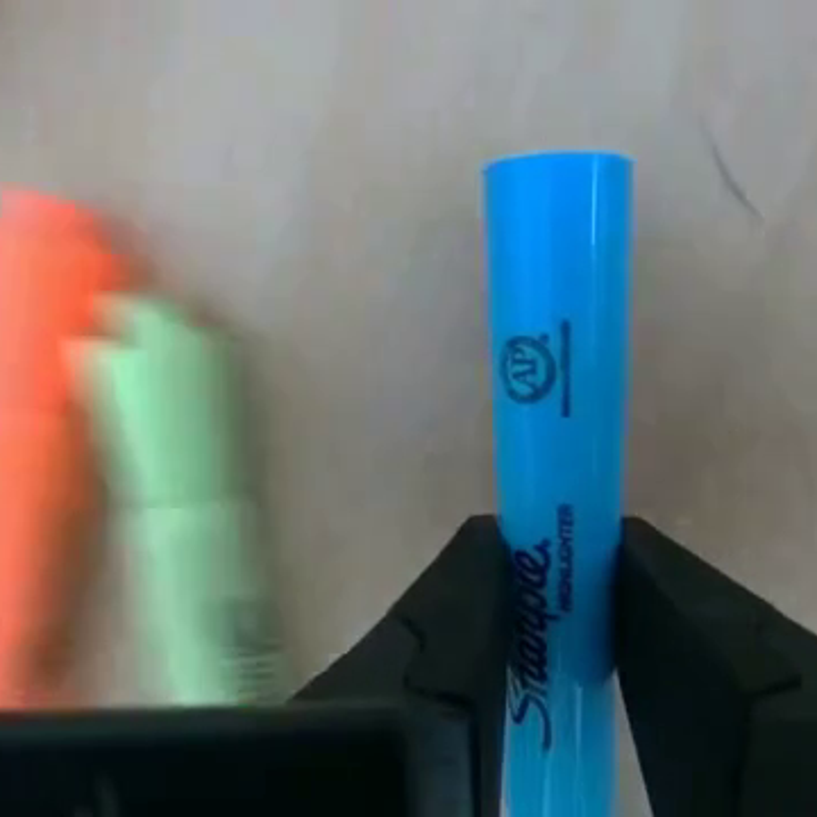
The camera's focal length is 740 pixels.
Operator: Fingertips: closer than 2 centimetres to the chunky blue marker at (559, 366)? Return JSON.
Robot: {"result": false}
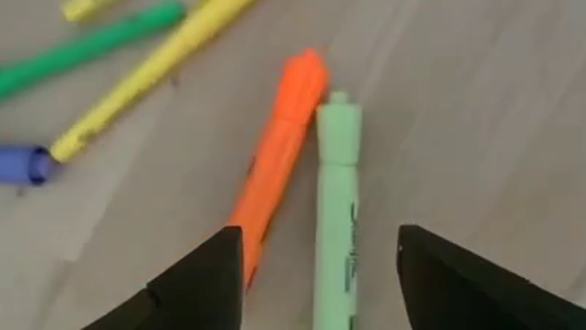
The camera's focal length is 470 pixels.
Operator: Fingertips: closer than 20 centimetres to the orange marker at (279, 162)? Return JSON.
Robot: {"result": true}
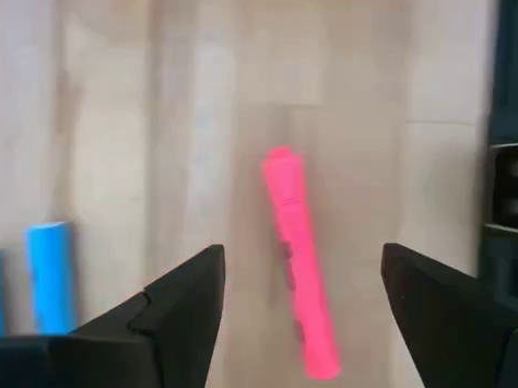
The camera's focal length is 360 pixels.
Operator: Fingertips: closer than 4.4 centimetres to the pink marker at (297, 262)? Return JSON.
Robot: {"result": false}
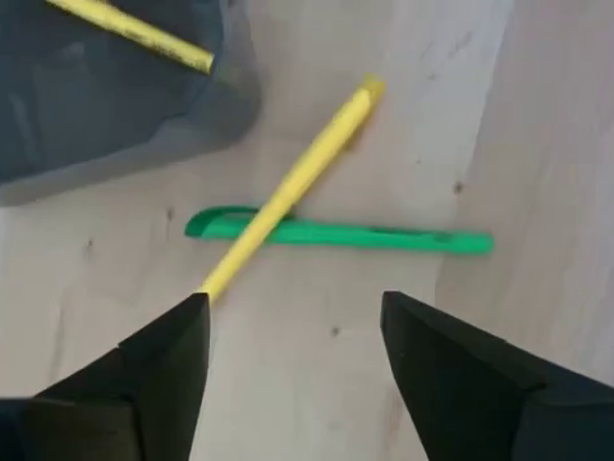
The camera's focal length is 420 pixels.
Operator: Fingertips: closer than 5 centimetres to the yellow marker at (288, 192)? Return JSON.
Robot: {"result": false}
